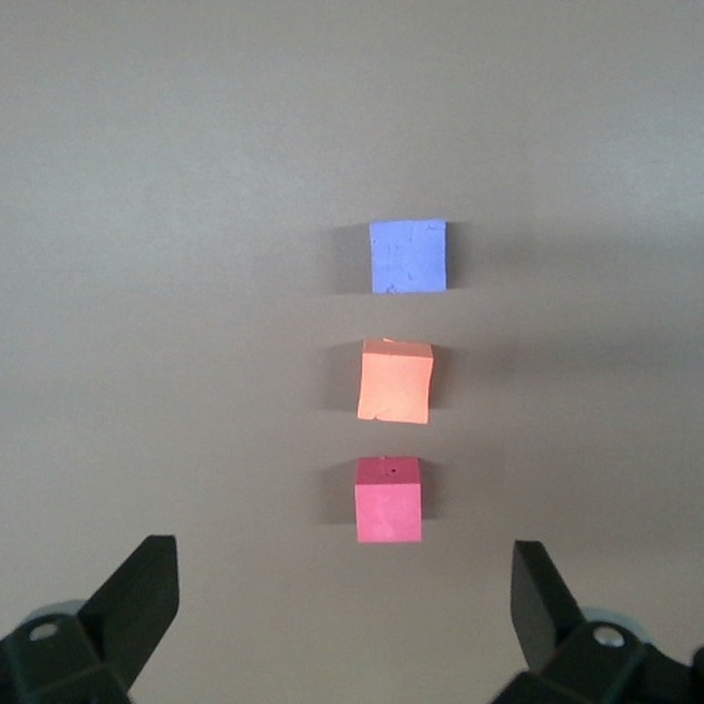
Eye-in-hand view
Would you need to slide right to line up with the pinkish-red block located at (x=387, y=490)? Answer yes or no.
Yes
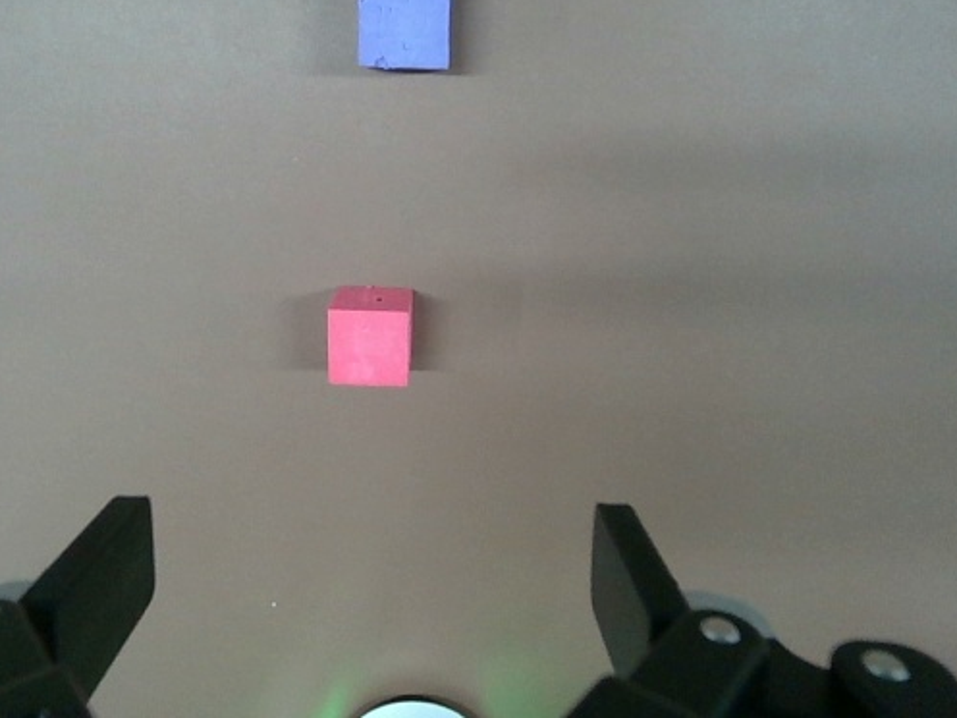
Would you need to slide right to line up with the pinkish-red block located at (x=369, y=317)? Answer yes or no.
No
